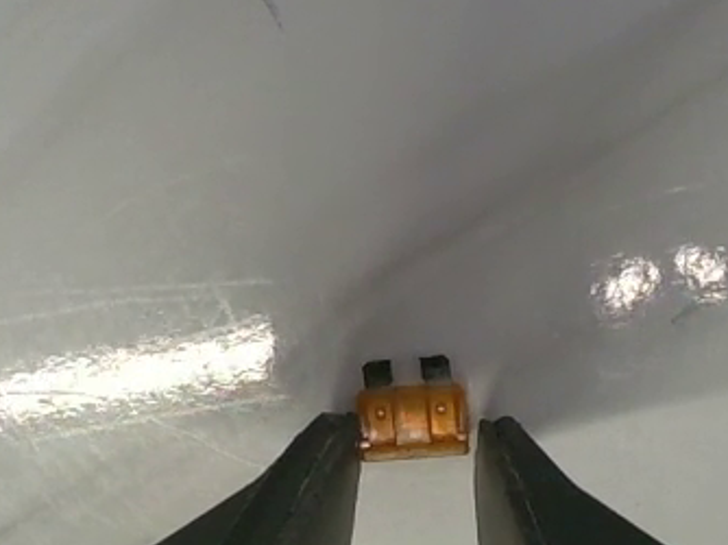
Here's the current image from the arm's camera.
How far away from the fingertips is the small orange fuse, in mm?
6 mm

